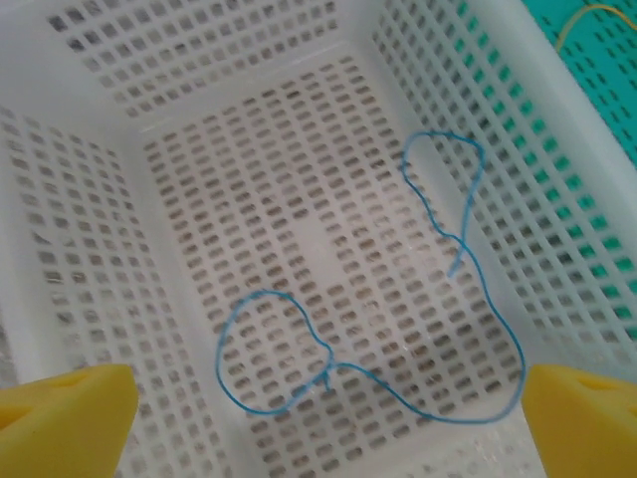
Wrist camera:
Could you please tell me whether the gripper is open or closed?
It is open.

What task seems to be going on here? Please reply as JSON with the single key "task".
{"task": "picking up a blue string from a white basket, or placing it there"}

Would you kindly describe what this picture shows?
A looped blue string lies in a white perforated plastic basket, with two yellow gripper fingers at the lower corners and part of a green perforated surface with a yellow strand at the upper right.

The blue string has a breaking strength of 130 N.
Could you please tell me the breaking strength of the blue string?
130 N

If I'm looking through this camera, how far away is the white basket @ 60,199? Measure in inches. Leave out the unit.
8.0

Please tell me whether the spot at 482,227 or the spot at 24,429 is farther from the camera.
spot at 482,227

